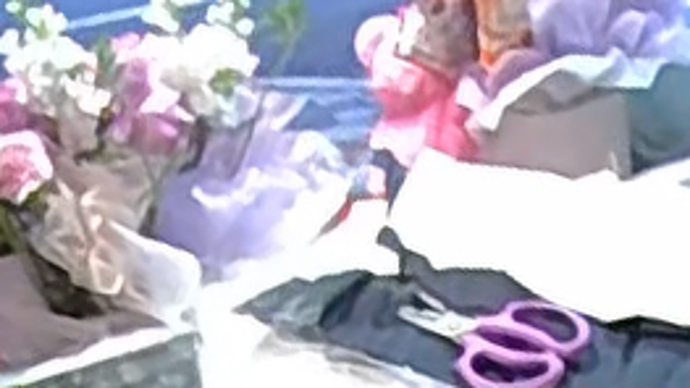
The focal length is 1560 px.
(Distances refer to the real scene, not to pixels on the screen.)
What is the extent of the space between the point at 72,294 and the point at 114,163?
128 millimetres

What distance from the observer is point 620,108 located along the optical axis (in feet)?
5.934

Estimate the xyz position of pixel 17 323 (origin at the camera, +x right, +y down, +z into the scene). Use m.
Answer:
(-0.287, 0.114, 1.398)

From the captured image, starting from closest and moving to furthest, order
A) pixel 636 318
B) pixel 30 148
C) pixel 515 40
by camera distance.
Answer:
1. pixel 636 318
2. pixel 30 148
3. pixel 515 40

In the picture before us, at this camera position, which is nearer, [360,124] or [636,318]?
[636,318]

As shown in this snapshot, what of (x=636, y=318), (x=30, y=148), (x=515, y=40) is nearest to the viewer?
(x=636, y=318)

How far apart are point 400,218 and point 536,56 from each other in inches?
21.84

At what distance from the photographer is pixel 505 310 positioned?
1151 mm

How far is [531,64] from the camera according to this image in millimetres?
1716

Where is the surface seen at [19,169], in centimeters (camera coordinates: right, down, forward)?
(-27.1, -2.1, 133.5)

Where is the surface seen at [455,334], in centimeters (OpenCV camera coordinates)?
(8.2, 10.5, 116.1)

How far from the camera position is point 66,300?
1.417 m

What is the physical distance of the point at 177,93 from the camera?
4.577ft

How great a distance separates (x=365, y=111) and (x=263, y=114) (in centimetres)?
20.1

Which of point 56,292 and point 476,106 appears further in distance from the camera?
point 476,106

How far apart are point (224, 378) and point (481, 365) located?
0.675 ft

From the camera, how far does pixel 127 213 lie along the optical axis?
1377 mm

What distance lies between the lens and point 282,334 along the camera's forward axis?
1178mm

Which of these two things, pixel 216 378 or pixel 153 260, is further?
pixel 153 260

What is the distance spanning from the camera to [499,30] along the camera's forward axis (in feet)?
5.611

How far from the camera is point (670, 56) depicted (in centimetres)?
180.8

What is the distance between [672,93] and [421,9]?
1.103 ft

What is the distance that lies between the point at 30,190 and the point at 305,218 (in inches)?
11.12
